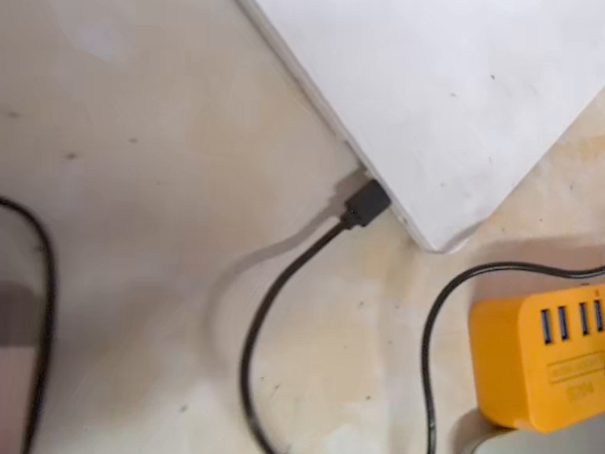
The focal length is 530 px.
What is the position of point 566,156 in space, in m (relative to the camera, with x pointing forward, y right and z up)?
(0.241, 0.129, 0.034)

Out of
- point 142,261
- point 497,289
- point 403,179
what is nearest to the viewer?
point 142,261

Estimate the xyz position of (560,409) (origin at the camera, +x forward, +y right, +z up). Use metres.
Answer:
(0.178, 0.095, -0.065)

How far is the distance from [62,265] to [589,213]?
21.7cm

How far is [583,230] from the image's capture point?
0.778ft

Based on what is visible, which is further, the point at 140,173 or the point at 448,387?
the point at 448,387

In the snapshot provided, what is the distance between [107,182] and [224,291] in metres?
0.041

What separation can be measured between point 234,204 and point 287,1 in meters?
0.064

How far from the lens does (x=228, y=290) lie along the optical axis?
0.176 metres

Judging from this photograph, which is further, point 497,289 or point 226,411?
point 497,289

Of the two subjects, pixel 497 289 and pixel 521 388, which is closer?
pixel 521 388

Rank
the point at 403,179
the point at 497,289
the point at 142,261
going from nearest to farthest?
the point at 142,261
the point at 403,179
the point at 497,289

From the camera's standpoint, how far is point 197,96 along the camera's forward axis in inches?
7.20

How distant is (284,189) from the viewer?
0.187 meters

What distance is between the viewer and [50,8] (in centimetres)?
17.3

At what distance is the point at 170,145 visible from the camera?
17.8cm

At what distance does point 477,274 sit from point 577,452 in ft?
0.275

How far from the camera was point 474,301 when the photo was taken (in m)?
0.207

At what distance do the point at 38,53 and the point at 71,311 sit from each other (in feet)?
0.212

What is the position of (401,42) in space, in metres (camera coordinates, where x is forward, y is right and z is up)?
(0.199, 0.037, 0.064)

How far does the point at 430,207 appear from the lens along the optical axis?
19.2cm

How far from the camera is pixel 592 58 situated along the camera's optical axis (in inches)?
9.35

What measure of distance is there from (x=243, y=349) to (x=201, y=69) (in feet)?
0.270
